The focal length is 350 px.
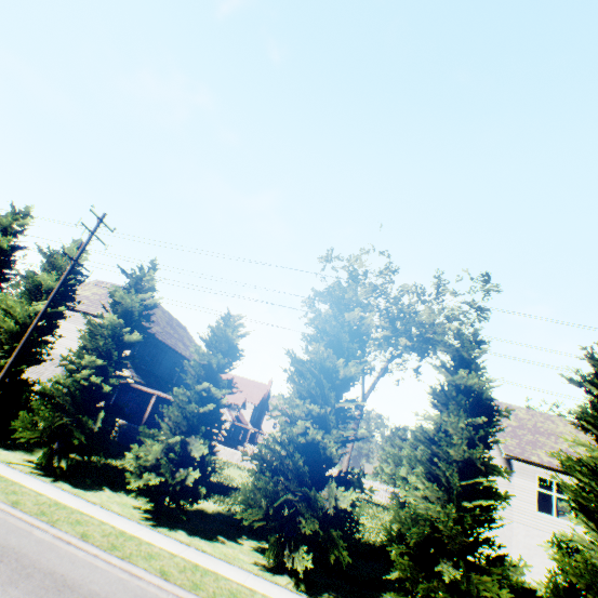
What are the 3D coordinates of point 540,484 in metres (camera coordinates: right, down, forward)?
(19.78, 15.29, 29.91)

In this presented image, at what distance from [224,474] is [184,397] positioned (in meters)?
11.1

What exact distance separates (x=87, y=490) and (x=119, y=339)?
21.1 feet

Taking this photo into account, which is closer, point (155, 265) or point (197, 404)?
point (197, 404)

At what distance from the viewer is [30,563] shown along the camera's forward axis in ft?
26.4

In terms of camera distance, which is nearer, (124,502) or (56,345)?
(124,502)

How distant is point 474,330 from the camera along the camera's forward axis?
1544 cm

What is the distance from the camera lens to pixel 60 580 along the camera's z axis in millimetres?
7845

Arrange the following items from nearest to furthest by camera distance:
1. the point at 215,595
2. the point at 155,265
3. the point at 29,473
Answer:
the point at 215,595 → the point at 29,473 → the point at 155,265

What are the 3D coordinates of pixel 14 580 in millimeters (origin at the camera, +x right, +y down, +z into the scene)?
(-5964, 5885, 7277)

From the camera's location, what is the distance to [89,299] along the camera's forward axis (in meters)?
28.4

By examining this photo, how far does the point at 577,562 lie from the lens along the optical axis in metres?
11.9

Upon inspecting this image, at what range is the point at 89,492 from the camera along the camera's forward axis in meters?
14.3

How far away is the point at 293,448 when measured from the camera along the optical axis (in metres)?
13.8

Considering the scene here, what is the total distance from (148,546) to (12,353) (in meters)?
13.3

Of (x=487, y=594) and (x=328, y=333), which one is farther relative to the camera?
(x=328, y=333)

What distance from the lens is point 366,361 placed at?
15992 millimetres

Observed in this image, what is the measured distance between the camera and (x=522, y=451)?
22.5 meters

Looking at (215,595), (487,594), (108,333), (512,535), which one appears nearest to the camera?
(215,595)

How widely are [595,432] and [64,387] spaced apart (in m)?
22.5

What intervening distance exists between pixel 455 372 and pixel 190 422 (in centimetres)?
1156

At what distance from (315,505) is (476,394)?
755 centimetres

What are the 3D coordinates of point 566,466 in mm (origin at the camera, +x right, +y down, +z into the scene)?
(10195, 6407, 13922)
